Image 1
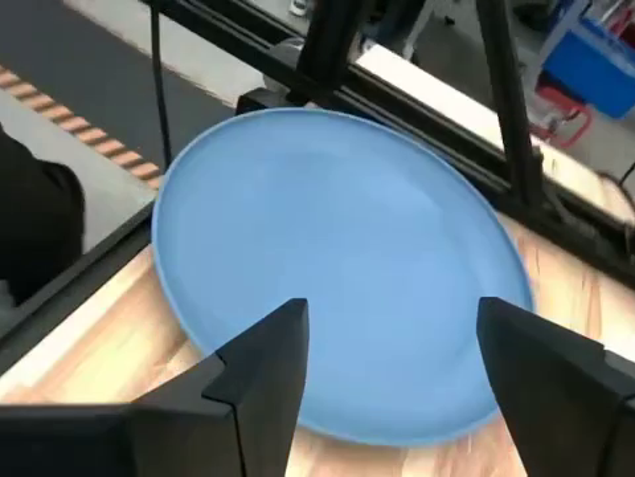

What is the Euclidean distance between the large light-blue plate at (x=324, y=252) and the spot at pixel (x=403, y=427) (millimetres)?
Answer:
Looks like 117 mm.
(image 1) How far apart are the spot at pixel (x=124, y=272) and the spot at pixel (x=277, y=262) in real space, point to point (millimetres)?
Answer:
Somewhere around 85 mm.
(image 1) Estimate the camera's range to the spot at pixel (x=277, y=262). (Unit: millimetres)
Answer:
The depth is 267 mm.
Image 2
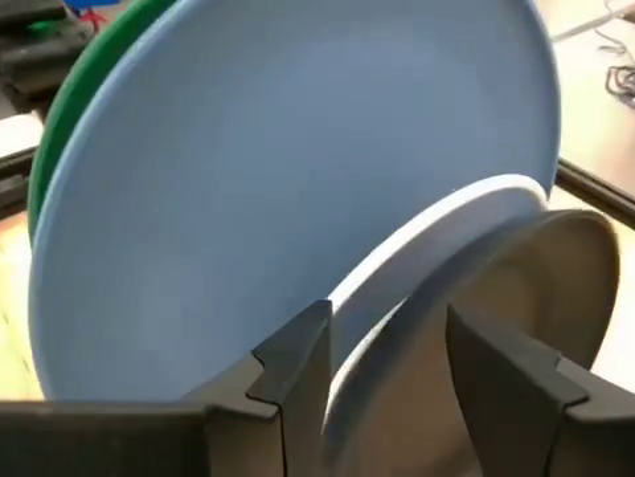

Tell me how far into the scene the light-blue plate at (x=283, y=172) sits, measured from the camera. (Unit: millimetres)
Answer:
Maybe 140 mm.
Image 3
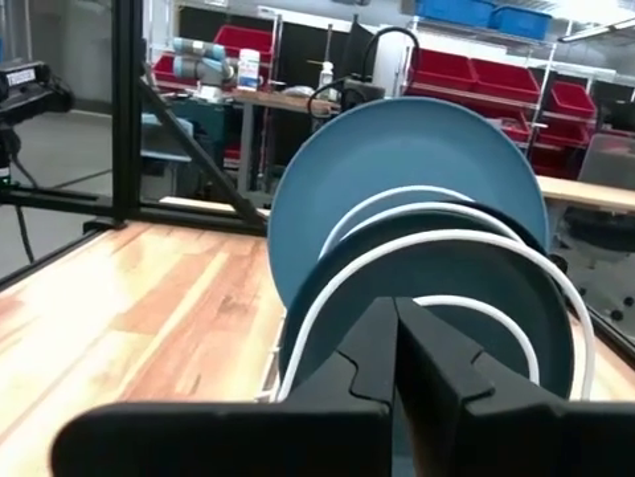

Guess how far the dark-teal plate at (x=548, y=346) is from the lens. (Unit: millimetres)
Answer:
Estimated at 271 mm.
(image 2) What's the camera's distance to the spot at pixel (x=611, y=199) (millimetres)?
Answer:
390 mm, roughly.
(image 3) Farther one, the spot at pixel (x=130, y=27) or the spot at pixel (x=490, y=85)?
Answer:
The spot at pixel (x=490, y=85) is farther.
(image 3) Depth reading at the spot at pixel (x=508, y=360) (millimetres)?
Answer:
Depth: 260 mm.
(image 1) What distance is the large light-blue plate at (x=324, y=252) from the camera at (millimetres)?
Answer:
That's 284 mm.
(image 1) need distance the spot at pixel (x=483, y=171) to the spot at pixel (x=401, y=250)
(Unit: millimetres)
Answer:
Best guess: 141 mm.
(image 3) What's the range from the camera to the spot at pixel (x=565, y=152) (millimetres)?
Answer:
The camera is 3638 mm from the spot at pixel (x=565, y=152).
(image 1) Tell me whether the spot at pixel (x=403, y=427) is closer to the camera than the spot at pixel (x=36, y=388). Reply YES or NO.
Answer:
NO
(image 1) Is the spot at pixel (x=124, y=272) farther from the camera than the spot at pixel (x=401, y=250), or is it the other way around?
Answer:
I'd go with the spot at pixel (x=401, y=250).
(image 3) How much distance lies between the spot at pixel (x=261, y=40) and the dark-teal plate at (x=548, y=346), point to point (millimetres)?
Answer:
Looks like 4105 mm.
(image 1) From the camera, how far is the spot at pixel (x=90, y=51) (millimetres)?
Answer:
I'd estimate 1407 mm.
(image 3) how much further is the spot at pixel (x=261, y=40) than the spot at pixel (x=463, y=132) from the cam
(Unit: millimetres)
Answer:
It's 3480 mm farther away.
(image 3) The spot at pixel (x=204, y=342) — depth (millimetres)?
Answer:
Looks like 432 mm.
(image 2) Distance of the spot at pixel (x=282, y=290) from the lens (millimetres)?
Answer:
I'd estimate 153 mm.
